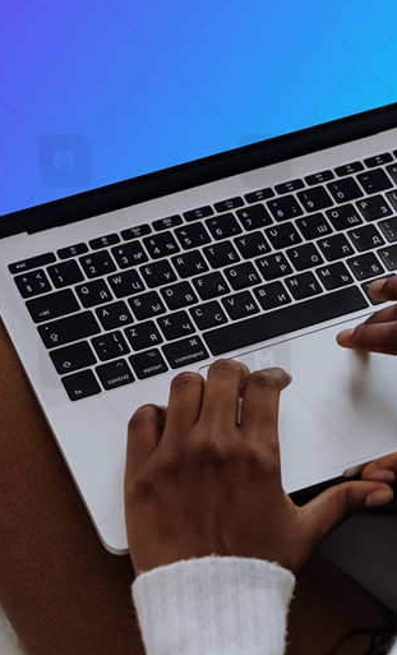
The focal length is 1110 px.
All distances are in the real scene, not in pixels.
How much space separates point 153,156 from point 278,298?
0.13 meters

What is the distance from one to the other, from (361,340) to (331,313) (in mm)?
47

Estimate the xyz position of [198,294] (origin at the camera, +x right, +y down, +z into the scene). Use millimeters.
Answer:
(0, -22, 746)

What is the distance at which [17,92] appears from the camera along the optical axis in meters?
0.72

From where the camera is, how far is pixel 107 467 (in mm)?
682

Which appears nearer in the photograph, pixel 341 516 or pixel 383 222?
pixel 341 516

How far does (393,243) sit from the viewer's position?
2.56 ft

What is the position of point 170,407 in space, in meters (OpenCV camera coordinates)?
(-0.02, 0.05, 0.68)

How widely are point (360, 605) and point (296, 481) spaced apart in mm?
95

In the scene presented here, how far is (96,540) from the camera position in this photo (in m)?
0.69

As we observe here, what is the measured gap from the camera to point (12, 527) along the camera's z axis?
27.6 inches

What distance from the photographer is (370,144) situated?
2.68 ft

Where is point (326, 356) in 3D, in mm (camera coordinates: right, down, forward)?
(83, 19, 725)

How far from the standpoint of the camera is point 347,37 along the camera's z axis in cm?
78

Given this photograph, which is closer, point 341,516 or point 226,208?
point 341,516

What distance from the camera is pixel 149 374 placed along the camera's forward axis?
0.72 m

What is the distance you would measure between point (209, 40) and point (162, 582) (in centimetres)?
36

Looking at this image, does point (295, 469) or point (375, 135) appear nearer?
point (295, 469)

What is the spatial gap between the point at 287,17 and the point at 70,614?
0.42 meters

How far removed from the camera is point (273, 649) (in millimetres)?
582
